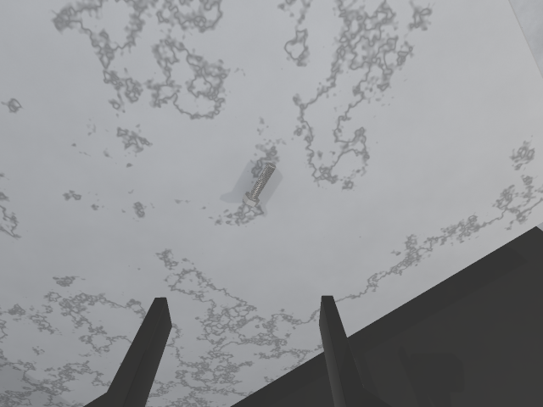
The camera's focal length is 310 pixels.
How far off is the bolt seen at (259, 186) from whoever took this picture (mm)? 252 mm.
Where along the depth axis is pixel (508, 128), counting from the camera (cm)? 24.9 cm.
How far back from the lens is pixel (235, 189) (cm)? 26.3 cm.
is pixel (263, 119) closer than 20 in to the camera Yes.
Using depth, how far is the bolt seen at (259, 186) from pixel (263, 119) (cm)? 5.3 cm.
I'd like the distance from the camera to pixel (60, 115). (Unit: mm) 223 mm.
